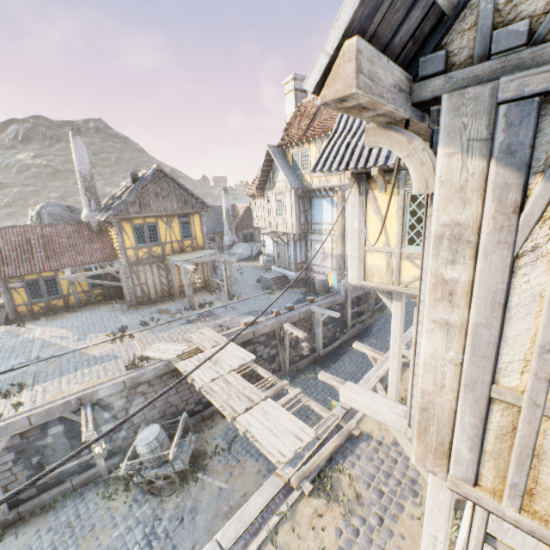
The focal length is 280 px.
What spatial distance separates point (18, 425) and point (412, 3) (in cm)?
1346

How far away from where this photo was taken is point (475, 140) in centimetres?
170

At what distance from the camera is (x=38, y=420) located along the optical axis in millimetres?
9305

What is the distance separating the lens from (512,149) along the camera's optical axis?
157 centimetres

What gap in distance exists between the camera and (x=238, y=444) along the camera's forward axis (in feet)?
37.5

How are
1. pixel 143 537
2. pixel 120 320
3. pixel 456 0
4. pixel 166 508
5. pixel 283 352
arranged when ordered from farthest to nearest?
pixel 120 320 → pixel 283 352 → pixel 166 508 → pixel 143 537 → pixel 456 0

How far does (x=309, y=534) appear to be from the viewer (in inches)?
215

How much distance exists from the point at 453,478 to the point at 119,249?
19.5 m

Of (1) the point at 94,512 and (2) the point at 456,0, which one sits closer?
(2) the point at 456,0

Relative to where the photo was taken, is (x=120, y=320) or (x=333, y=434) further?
(x=120, y=320)

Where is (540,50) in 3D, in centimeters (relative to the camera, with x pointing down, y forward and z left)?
(-120, 147, -142)

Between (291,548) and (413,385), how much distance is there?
198 inches

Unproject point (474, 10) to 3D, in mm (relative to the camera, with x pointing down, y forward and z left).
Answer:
(-1580, 1645, -1195)

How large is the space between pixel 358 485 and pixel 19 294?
21.4 meters

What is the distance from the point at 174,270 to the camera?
1939cm

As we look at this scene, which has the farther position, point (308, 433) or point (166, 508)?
point (166, 508)

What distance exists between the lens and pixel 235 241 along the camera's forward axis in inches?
1312

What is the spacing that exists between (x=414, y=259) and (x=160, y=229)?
1679 cm

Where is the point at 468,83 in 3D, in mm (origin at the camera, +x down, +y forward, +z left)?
(-1184, 1702, -1199)

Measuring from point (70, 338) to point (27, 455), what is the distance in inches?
257

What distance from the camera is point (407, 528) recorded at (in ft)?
17.9

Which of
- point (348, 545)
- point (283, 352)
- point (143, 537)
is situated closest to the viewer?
point (348, 545)

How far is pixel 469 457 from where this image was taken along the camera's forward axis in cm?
214
